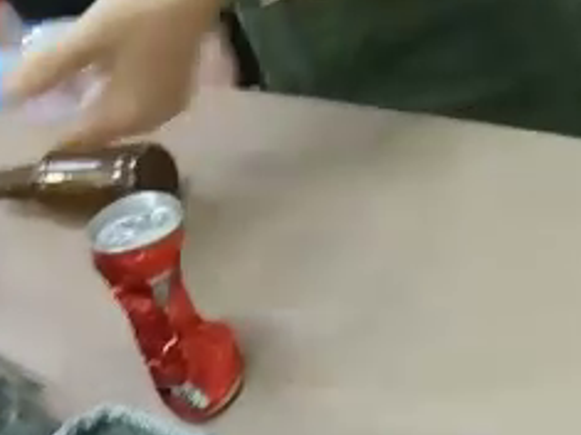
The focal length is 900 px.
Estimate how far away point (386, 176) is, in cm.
60.6
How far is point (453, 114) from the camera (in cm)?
73.9
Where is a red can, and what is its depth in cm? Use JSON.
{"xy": [139, 233], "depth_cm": 44.4}
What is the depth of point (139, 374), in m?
0.551
